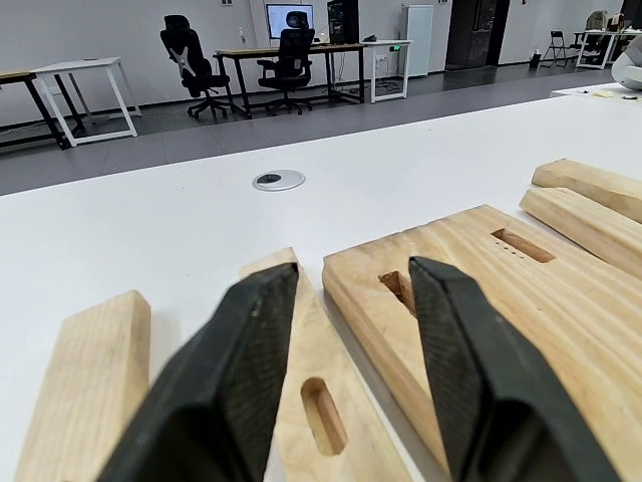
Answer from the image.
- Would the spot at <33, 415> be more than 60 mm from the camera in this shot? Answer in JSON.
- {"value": true}
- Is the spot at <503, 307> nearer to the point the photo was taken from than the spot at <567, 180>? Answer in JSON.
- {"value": true}
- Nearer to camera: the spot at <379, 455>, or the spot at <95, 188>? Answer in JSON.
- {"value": "spot at <379, 455>"}
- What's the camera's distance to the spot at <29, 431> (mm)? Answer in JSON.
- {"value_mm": 115}
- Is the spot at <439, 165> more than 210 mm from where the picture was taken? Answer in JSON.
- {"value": true}
